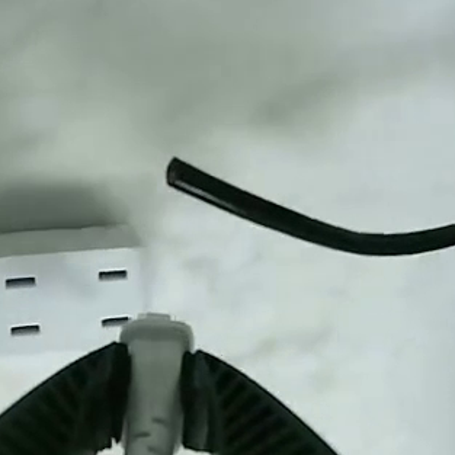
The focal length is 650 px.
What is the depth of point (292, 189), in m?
0.185
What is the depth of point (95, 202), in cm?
17.2
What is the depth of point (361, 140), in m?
0.186
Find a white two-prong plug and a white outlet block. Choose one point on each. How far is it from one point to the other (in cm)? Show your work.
White two-prong plug: pixel (153, 359), depth: about 13.4 cm
White outlet block: pixel (37, 303), depth: about 15.7 cm
Offset in the image plane: about 3.1 cm
Depth offset = 15.7 - 13.4 = 2.3 cm
Distance = sqrt(offset in the image plane^2 + depth offset^2) = sqrt(3.1^2 + 2.3^2) = 3.9 cm
